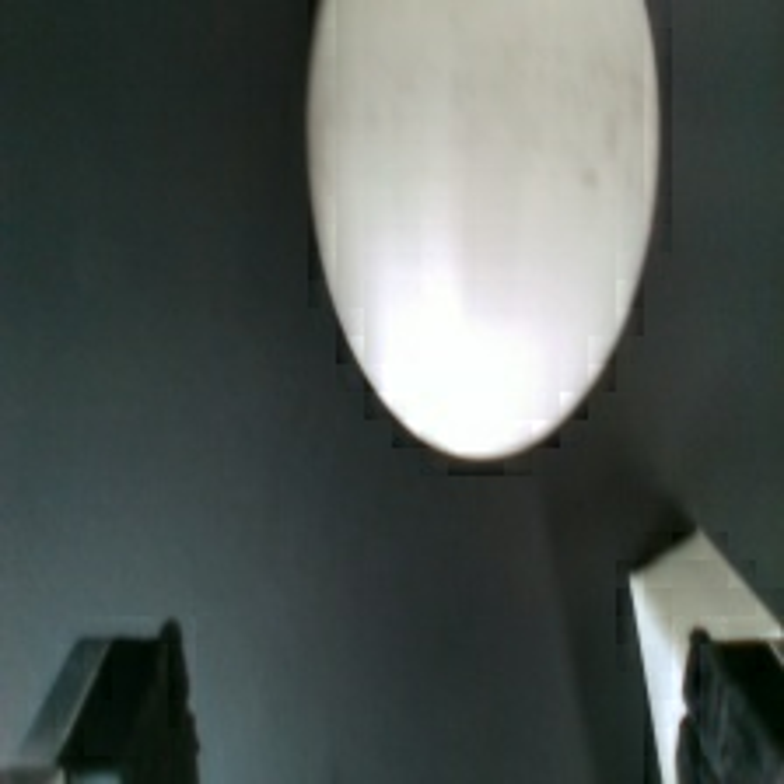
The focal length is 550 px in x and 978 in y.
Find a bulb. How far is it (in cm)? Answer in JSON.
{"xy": [484, 211], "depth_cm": 7.8}
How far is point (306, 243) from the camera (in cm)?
13.2
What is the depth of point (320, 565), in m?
0.144
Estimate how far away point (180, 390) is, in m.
0.135
